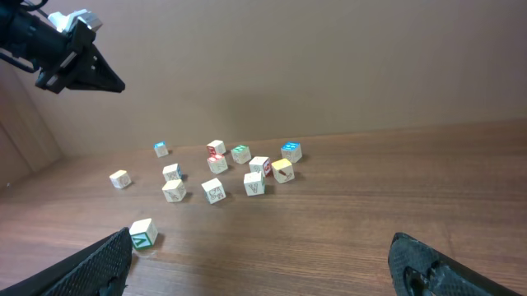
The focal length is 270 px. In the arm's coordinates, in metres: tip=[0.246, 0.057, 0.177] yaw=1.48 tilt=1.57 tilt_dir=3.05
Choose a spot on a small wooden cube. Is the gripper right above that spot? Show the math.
Small wooden cube: at (253, 179)
Going straight down, the gripper lands: below the picture
Offset right in the picture ≈ -0.050 m
Offset up in the picture ≈ 0.316 m
Picture right, in the arm's axes = (cos(yaw), sin(yaw)) = (cos(1.48), sin(1.48)) = (0.091, 0.996)
Picture up, in the arm's axes = (-sin(yaw), cos(yaw)) = (-0.996, 0.091)
Move = offset right × picture right + offset up × picture up = -0.050 × (0.091, 0.996) + 0.316 × (-0.996, 0.091) = (-0.319, -0.021) m
Target = tip + move = (0.246, 0.057) + (-0.319, -0.021) = (-0.073, 0.036) m
Distance to move = √((-0.319)² + (-0.021)²) = 0.320 m
Lined up (within 0.02 m)? 0.320 ≥ 0.02, so no
